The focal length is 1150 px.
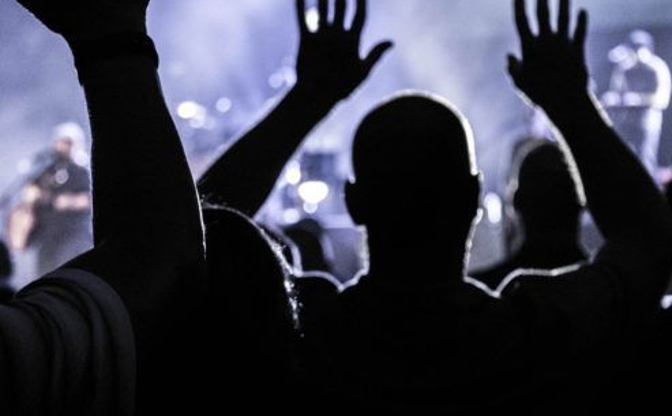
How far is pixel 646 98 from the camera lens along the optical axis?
41.0ft

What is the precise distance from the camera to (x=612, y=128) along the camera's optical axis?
2.31 metres

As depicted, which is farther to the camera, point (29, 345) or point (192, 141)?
point (192, 141)

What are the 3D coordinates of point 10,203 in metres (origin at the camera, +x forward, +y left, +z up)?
(12.43, 3.53, 0.04)

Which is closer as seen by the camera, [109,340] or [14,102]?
[109,340]

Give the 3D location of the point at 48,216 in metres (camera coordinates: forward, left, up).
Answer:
(10.79, 2.70, -0.08)

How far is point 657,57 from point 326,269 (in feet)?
34.4

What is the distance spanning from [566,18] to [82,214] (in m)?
8.63

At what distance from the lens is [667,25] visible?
14525 millimetres

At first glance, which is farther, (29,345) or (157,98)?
(157,98)

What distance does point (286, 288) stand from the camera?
1.33m

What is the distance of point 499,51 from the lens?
15.3 meters

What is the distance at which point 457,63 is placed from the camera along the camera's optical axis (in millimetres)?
15588

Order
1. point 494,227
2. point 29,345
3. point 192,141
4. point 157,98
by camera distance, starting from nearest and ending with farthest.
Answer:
point 29,345
point 157,98
point 494,227
point 192,141

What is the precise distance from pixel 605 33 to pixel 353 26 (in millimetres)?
12939

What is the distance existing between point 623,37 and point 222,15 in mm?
5708

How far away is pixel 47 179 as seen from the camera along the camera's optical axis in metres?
11.0

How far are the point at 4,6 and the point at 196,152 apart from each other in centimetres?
302

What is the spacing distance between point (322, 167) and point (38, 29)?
427 centimetres

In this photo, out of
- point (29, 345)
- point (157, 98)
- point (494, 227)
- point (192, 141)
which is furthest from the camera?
point (192, 141)

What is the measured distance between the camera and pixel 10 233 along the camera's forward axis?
11.4 meters

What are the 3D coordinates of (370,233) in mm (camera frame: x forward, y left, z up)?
(2072, -61, -46)

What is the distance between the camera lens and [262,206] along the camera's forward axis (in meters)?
2.18
